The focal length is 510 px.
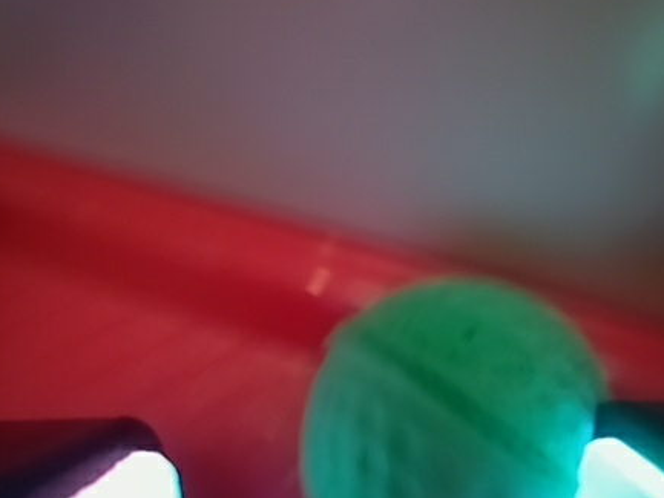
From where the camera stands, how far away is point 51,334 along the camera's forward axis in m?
0.10

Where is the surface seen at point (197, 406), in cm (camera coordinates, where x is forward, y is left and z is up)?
(9.8, 2.6, -3.1)

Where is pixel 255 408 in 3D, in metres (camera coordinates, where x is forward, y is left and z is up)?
(0.097, 0.015, -0.031)

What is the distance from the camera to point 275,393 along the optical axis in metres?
0.10

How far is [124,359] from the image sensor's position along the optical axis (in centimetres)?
10.2

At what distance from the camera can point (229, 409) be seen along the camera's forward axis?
0.10 m

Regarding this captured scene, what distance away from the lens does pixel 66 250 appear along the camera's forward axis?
107mm

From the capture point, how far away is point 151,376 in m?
0.10

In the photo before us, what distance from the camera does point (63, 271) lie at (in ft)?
0.35

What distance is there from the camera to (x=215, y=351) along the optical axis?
3.99 inches

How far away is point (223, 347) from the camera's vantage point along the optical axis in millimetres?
102
